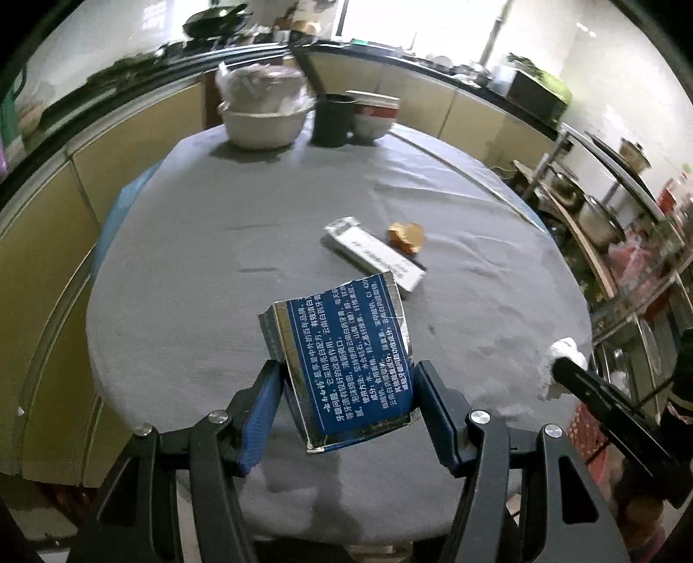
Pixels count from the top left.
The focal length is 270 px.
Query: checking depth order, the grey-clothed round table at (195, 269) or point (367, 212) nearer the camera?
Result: grey-clothed round table at (195, 269)
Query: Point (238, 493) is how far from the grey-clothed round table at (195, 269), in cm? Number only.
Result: 22.9
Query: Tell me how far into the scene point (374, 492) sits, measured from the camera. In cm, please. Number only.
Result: 17.6
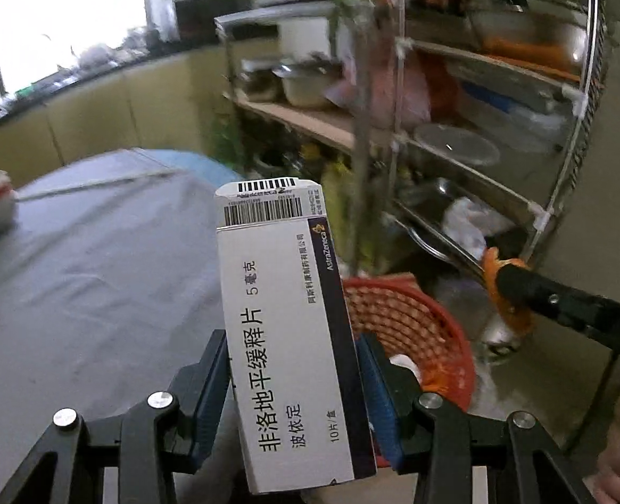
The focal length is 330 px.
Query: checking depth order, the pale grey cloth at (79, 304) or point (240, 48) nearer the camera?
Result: pale grey cloth at (79, 304)
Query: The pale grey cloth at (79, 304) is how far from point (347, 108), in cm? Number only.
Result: 74.3
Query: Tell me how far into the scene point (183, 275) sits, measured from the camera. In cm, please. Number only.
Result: 37.7
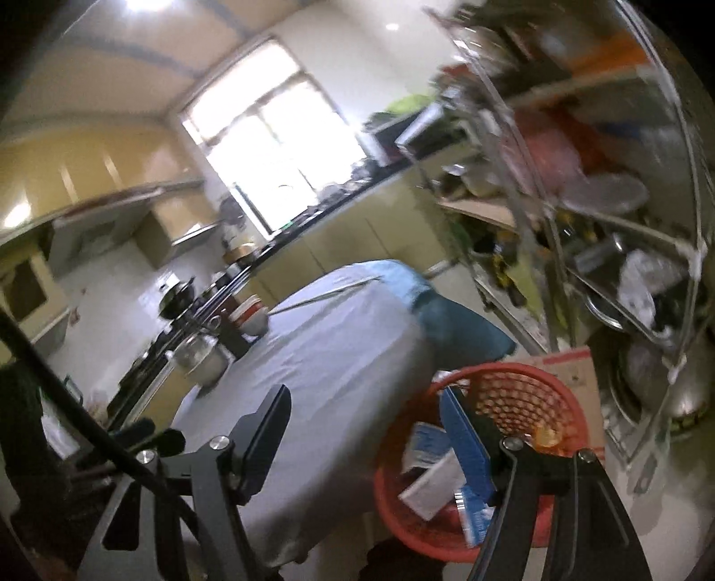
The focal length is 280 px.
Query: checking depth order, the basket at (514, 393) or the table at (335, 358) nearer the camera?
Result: basket
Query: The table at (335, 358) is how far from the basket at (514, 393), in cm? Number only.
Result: 28.9
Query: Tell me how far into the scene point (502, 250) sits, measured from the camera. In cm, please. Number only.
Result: 78.2
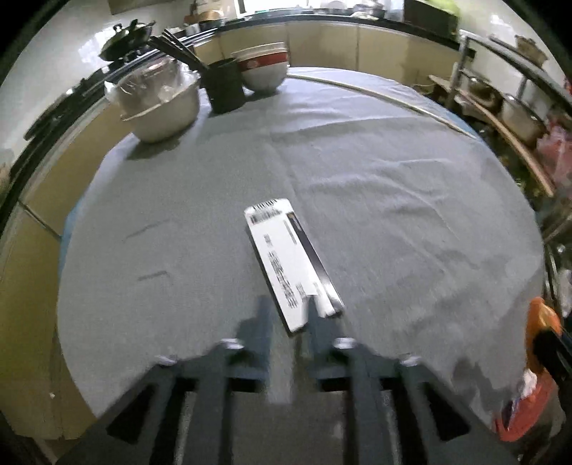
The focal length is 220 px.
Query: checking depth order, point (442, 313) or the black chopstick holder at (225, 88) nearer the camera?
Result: point (442, 313)
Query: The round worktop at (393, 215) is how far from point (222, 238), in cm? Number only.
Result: 19.5
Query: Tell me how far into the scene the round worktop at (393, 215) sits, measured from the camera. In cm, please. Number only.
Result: 22.6
